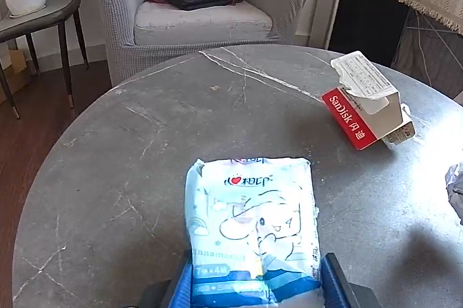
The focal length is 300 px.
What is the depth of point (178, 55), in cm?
92.6
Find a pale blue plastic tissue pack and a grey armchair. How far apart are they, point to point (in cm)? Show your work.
Pale blue plastic tissue pack: at (251, 212), depth ~ 12.2 cm
Grey armchair: at (145, 34), depth ~ 84.1 cm
Offset in the image plane ~ 61.3 cm
Depth offset = 84.1 - 12.2 = 71.9 cm
Straight-line distance = sqrt(offset in the image plane**2 + depth offset**2) = sqrt(61.3**2 + 71.9**2) = 94.5 cm
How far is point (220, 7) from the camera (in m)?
1.01
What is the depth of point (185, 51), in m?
0.92
